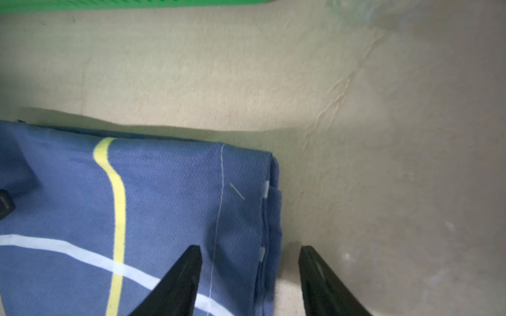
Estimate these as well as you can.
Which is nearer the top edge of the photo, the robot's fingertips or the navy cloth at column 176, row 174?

The navy cloth at column 176, row 174 is nearer the top of the photo than the robot's fingertips.

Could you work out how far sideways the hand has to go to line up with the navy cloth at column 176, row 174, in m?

About 0.042 metres to the left, I think.

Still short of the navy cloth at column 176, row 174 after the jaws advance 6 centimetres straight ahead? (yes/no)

No

